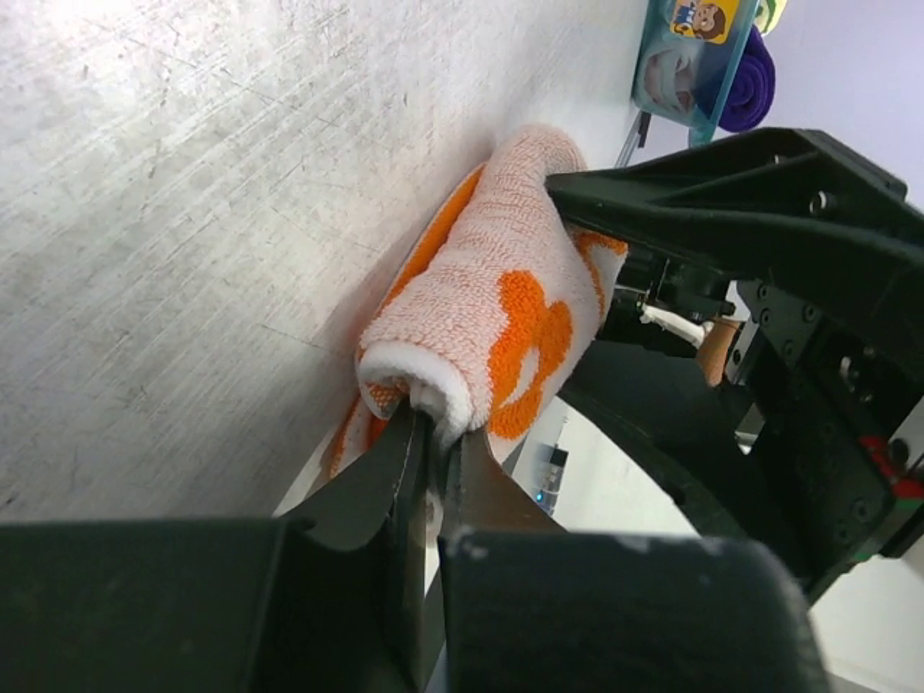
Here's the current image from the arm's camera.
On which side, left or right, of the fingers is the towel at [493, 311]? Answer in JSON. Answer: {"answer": "right"}
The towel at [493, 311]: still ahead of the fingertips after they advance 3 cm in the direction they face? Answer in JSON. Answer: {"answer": false}
